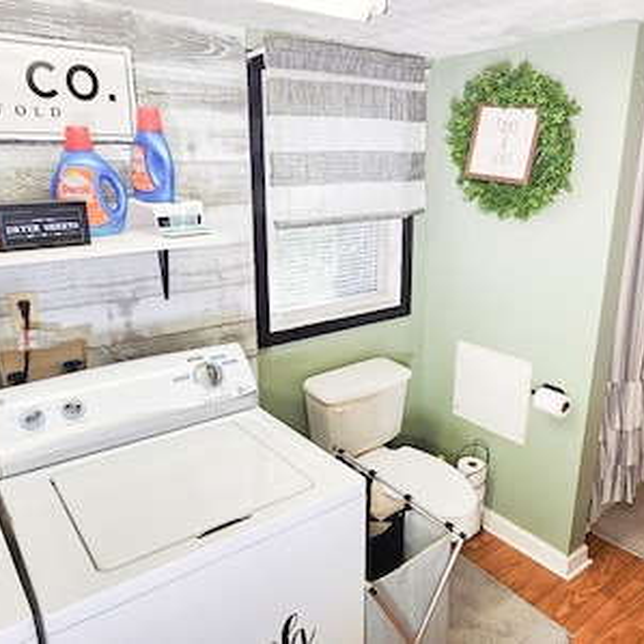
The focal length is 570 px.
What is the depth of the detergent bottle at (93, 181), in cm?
137.8
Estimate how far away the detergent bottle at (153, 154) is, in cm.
149.0
